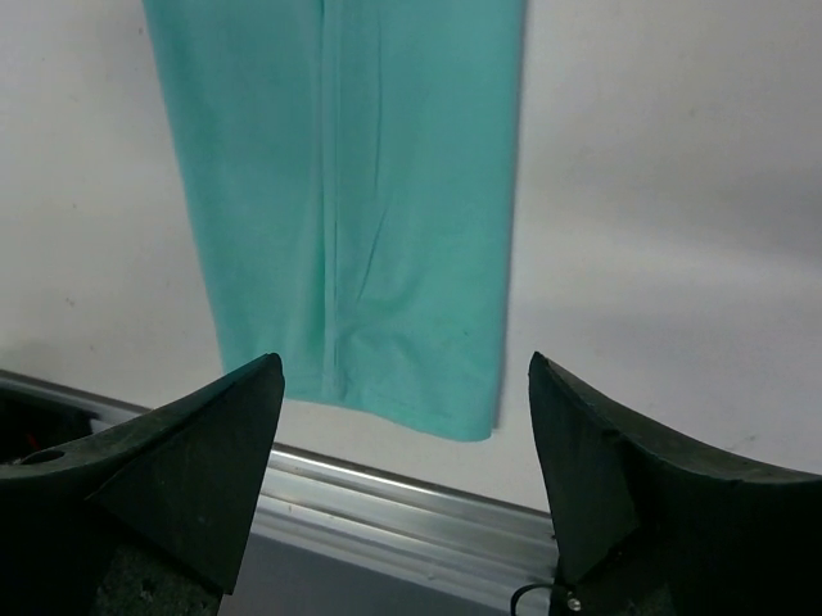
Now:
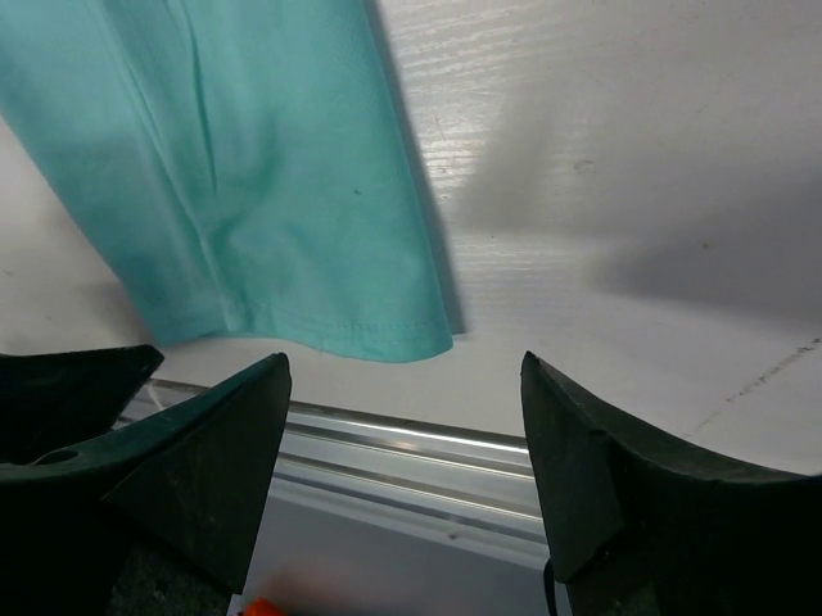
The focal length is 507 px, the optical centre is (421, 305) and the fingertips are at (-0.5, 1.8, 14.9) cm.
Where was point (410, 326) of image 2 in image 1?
[472, 419]
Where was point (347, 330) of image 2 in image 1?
[429, 414]
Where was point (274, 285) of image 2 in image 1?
[374, 374]
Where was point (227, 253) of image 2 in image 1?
[348, 346]
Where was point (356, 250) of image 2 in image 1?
[449, 366]
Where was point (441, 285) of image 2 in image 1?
[496, 399]
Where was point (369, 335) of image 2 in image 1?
[443, 420]
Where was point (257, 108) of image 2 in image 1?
[413, 265]
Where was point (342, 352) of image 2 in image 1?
[419, 428]
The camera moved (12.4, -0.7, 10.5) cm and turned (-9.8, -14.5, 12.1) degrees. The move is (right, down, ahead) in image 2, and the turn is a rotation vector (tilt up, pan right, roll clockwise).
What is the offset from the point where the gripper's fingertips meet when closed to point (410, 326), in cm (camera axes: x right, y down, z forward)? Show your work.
In image 1: (472, 419)
Lens distortion: small
Corrected for the turn = (472, 419) rotated by (9.8, 14.5, -12.1) degrees = (620, 307)
Parallax in x = 620 - 410 = 210 px
Pixels from centre = 620 - 421 = 199 px
Depth = (focal length * move right - pixels from centre * move ahead) / parallax = (507 * 12.4 - 199 * 10.5) / 210 = (6286.8 - 2089.5) / 210 = 4197.3 / 210 = 20.0 cm
Right of the camera = (x - centre x) * depth / focal length = (410 - 421) * 20.0 / 507 = -0.4 cm
Down from the camera = (y - centre y) * depth / focal length = (326 - 305) * 20.0 / 507 = 0.8 cm
From the fingertips = (right, down, depth) - fingertips = (-0.4, 0.8, 20.0) - (-0.5, 1.8, 14.9) = (0.1, -1.0, 5.1) cm
Between the fingers? no
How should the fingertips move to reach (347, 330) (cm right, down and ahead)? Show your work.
In image 1: (429, 414)
Lens distortion: small
Corrected for the turn = (429, 414) rotated by (9.8, 14.5, -12.1) degrees = (573, 311)
Parallax in x = 573 - 347 = 226 px
Pixels from centre = 573 - 421 = 152 px
Depth = (focal length * move right - pixels from centre * move ahead) / parallax = (507 * 12.4 - 152 * 10.5) / 226 = (6286.8 - 1596) / 226 = 4690.8 / 226 = 20.8 cm
Right of the camera = (x - centre x) * depth / focal length = (347 - 421) * 20.8 / 507 = -3.0 cm
Down from the camera = (y - centre y) * depth / focal length = (330 - 305) * 20.8 / 507 = 1.0 cm
From the fingertips = (right, down, depth) - fingertips = (-3.0, 1.0, 20.8) - (-0.5, 1.8, 14.9) = (-2.5, -0.8, 5.9) cm
Between the fingers? no
